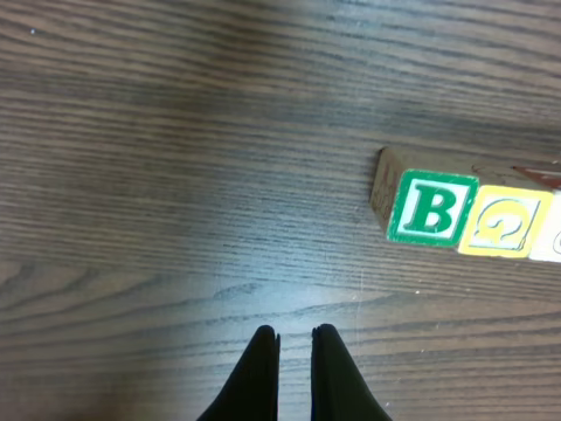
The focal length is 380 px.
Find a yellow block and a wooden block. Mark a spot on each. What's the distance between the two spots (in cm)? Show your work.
Yellow block: at (511, 209), depth ≈ 14.4 cm
Wooden block: at (424, 188), depth ≈ 13.9 cm
Gap in the image plane ≈ 3.6 cm
Depth gap = 14.4 - 13.9 = 0.5 cm
Straight-line distance = √(gap in the image plane² + depth gap²) = √(3.6² + 0.5²) = 3.6 cm
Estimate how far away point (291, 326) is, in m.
0.203
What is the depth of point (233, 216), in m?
0.175
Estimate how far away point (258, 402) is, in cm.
6.0
